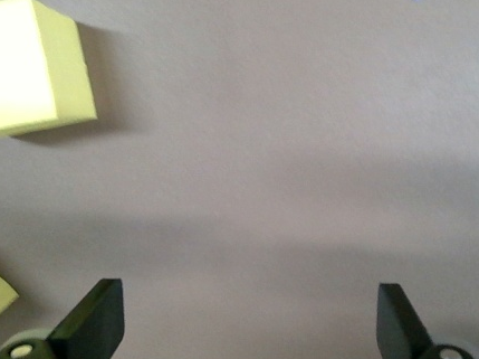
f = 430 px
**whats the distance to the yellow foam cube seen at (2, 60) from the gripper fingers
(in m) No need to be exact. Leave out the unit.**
0.18

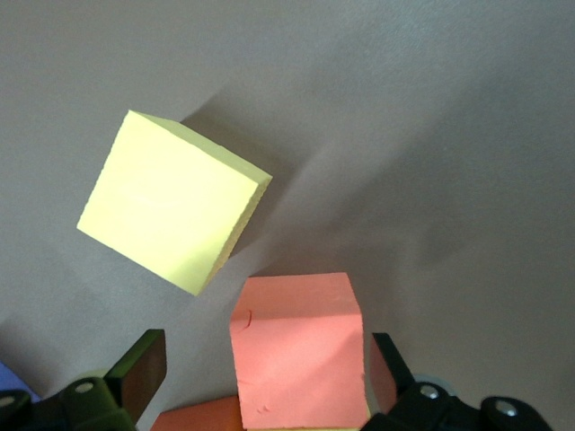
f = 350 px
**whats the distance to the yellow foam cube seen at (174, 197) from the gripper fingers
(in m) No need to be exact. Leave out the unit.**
0.08

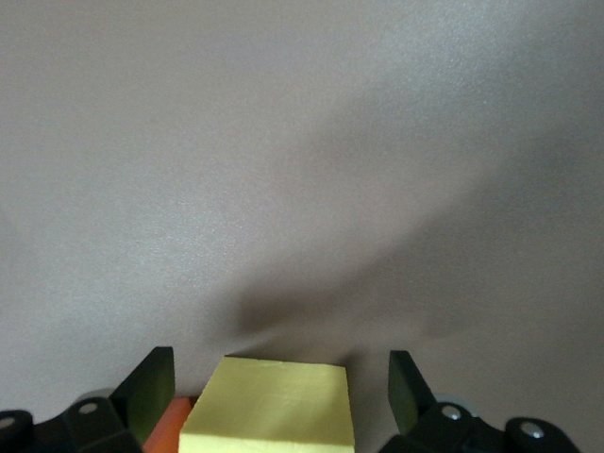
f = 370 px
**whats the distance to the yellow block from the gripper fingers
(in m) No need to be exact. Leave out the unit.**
0.02

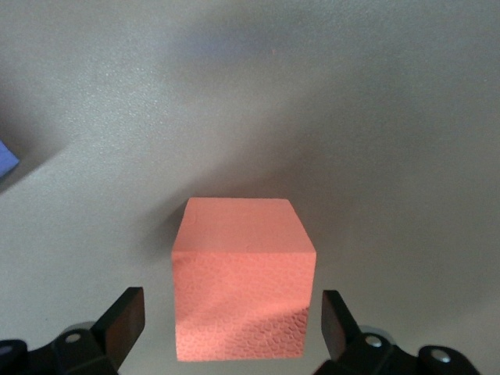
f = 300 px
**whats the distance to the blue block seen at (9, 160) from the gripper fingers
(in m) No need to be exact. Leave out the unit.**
0.14

